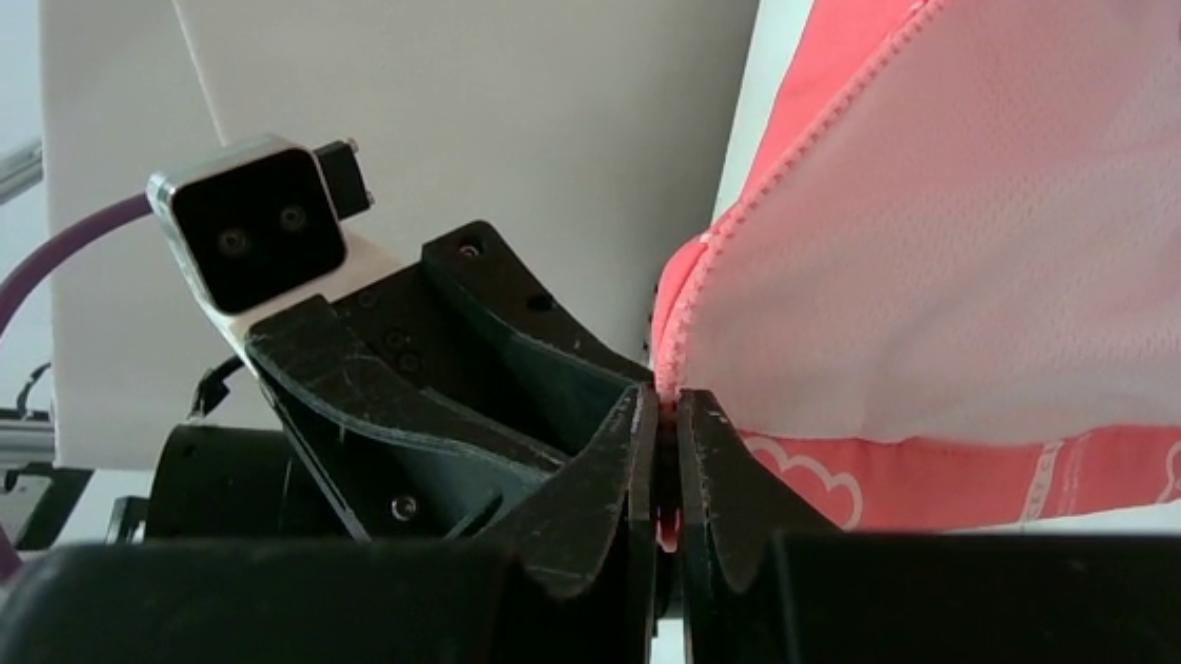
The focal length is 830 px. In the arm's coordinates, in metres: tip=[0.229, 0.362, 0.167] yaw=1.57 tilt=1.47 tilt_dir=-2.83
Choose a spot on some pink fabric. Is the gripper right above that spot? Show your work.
Pink fabric: pixel (1038, 213)
Spot straight below the gripper: (673, 406)
Offset right in the picture ≈ 0.014 m
Offset up in the picture ≈ 0.043 m
Picture right, in the arm's axes = (cos(yaw), sin(yaw)) = (cos(1.57), sin(1.57)) = (0.001, 1.000)
Picture up, in the arm's axes = (-sin(yaw), cos(yaw)) = (-1.000, 0.001)
Move = offset right * picture right + offset up * picture up = 0.014 * (0.001, 1.000) + 0.043 * (-1.000, 0.001) = (-0.043, 0.014) m
Goal = tip + move = (0.229, 0.362) + (-0.043, 0.014) = (0.186, 0.376) m
Distance to move = sqrt((-0.043)^2 + 0.014^2) = 0.045 m
Lined up (within 0.02 m)? 0.045 >= 0.02, so no
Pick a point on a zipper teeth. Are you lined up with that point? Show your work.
Zipper teeth: pixel (682, 313)
Spot straight below the gripper: (673, 406)
Offset right in the picture ≈ 0.005 m
Offset up in the picture ≈ 0.016 m
Picture right, in the arm's axes = (cos(yaw), sin(yaw)) = (cos(1.57), sin(1.57)) = (0.001, 1.000)
Picture up, in the arm's axes = (-sin(yaw), cos(yaw)) = (-1.000, 0.001)
Move = offset right * picture right + offset up * picture up = 0.005 * (0.001, 1.000) + 0.016 * (-1.000, 0.001) = (-0.016, 0.005) m
Goal = tip + move = (0.229, 0.362) + (-0.016, 0.005) = (0.213, 0.367) m
Distance to move = sqrt((-0.016)^2 + 0.005^2) = 0.017 m
Lined up (within 0.02 m)? 0.017 < 0.02, so yes
